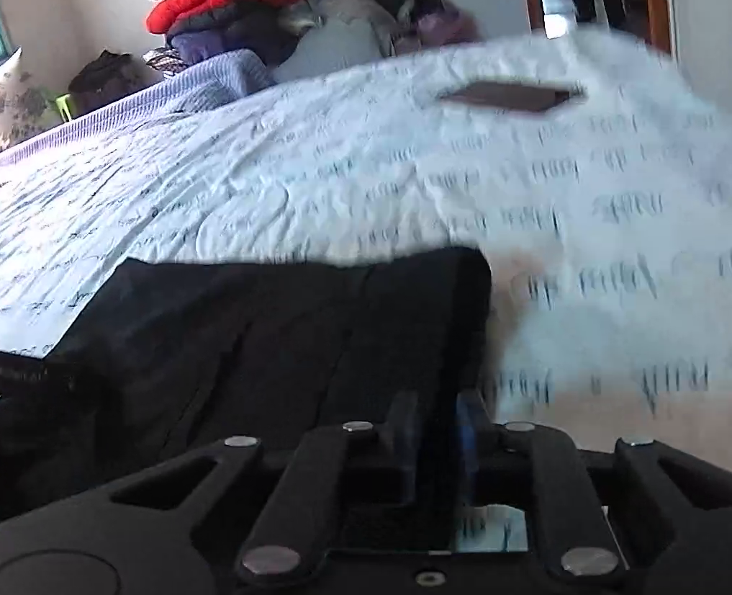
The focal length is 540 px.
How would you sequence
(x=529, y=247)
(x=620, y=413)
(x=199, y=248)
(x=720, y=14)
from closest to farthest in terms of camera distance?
(x=620, y=413) → (x=529, y=247) → (x=199, y=248) → (x=720, y=14)

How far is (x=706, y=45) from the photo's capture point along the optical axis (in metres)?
1.027

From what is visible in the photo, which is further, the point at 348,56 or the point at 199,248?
the point at 348,56

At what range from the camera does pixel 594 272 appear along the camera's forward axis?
23.8cm

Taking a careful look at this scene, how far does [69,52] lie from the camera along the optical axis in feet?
8.494

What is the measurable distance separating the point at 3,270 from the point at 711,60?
147.2 centimetres

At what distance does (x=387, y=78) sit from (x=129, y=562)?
669 millimetres

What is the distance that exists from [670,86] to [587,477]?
0.445 meters

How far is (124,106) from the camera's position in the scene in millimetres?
1355

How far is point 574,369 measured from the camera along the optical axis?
19.6 cm

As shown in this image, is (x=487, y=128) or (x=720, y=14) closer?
(x=487, y=128)

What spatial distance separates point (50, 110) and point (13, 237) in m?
2.108

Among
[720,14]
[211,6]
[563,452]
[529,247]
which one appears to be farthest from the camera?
[211,6]

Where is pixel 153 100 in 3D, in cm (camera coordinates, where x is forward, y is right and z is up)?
(130.2, -59.0, 52.1)

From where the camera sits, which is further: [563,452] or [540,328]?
[540,328]

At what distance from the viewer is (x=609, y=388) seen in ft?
0.596

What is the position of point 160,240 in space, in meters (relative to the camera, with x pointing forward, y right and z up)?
(0.444, -0.182, 0.049)

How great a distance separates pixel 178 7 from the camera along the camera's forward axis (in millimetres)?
1900

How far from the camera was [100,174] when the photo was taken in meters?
0.737

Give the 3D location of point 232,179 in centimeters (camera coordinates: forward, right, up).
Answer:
(50.7, -13.3, 11.4)

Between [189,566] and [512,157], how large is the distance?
357mm

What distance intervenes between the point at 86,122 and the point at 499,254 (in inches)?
61.08

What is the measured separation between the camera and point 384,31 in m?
2.024
